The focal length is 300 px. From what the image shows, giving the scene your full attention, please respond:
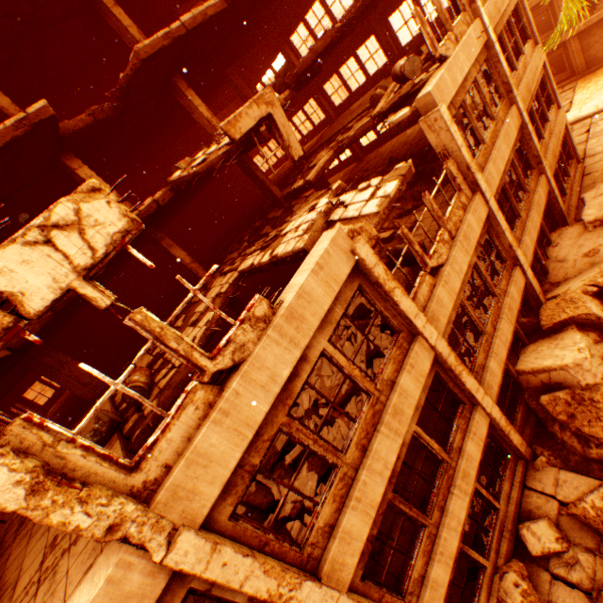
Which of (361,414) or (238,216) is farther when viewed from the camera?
(238,216)

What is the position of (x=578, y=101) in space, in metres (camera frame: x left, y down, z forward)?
(-18.79, -13.60, 20.48)

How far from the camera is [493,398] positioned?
8141 mm

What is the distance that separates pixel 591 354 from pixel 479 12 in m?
10.7

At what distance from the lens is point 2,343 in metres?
2.95

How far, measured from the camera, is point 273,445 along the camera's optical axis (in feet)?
21.5

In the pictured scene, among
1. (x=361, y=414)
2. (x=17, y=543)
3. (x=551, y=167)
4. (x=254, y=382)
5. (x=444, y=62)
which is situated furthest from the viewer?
(x=551, y=167)

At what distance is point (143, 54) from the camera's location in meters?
8.62

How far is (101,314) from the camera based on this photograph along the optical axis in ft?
51.5

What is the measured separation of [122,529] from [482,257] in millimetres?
12334

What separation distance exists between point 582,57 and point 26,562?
1438 inches

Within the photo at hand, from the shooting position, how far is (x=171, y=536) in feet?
11.4

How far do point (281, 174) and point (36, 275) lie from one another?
19.1m

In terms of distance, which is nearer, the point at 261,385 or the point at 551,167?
the point at 261,385

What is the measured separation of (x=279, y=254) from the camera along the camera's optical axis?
7.48m

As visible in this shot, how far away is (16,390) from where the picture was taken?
821 inches

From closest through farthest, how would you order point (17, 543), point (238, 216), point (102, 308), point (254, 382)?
1. point (102, 308)
2. point (254, 382)
3. point (17, 543)
4. point (238, 216)

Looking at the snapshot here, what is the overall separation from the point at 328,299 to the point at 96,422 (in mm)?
5604

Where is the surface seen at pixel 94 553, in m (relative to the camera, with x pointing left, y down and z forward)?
(2.55, 3.11, 3.72)

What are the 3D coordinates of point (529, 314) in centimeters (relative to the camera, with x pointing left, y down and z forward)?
(-795, 44, 1054)

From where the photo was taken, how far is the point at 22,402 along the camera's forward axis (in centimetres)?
2084

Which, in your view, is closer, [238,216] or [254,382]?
[254,382]

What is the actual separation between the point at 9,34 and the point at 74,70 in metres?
3.60
